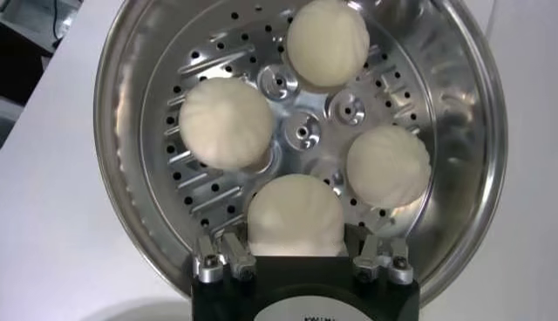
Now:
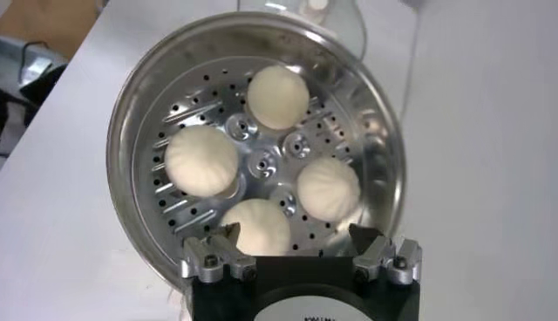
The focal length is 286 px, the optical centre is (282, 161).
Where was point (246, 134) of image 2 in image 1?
[283, 92]
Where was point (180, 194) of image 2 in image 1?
[199, 165]
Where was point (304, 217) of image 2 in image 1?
[353, 201]
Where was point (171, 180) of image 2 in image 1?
[187, 148]
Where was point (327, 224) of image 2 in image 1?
[381, 212]
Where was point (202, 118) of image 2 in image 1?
[228, 69]
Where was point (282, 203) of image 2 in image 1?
[326, 182]
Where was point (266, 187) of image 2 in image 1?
[307, 162]
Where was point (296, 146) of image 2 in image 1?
[348, 110]
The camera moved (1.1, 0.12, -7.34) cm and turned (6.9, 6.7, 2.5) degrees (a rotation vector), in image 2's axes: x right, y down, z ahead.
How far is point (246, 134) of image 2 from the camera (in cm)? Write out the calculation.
Same point in image 1: (283, 92)
Lens distortion: small
Corrected for the turn = (283, 92) rotated by (-6.9, -6.7, -2.5) degrees = (247, 128)
Disparity in y = 128 - 134 = -6 px, too small to triangulate
Depth by eye ≈ 34.4 cm
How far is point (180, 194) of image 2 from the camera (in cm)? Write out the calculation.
Same point in image 1: (199, 165)
Lens distortion: small
Corrected for the turn = (199, 165) rotated by (-6.9, -6.7, -2.5) degrees = (161, 205)
Disparity in x = 161 - 180 = -19 px
Pixels from centre = 161 - 282 = -121 px
Depth = (focal length × move right - pixels from centre × move ahead) / disparity = (286 × 1.1 - (-121) × (-7.34)) / (-19) = (314.6 - 888.14) / (-19) = -573.54 / (-19) = 30.2 cm
